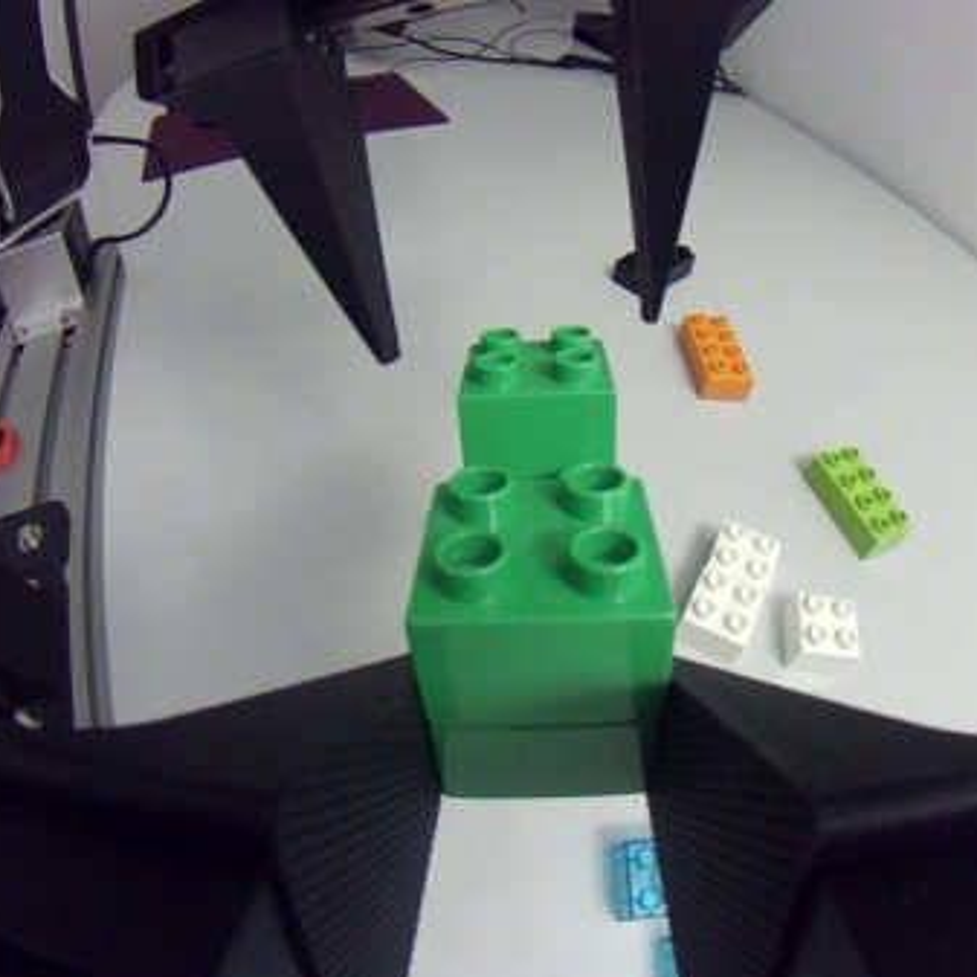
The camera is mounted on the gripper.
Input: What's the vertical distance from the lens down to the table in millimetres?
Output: around 260 mm
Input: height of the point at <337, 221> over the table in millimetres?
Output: around 193 mm
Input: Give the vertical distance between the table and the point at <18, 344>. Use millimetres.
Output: around 40 mm
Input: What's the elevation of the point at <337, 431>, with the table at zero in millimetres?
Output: around 0 mm
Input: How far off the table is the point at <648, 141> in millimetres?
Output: around 215 mm
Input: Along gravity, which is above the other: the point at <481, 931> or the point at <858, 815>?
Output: the point at <858, 815>
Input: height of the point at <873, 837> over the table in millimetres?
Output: around 221 mm
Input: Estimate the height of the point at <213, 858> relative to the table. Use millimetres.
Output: around 216 mm
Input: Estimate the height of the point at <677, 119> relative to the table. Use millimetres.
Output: around 221 mm
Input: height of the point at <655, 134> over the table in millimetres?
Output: around 217 mm
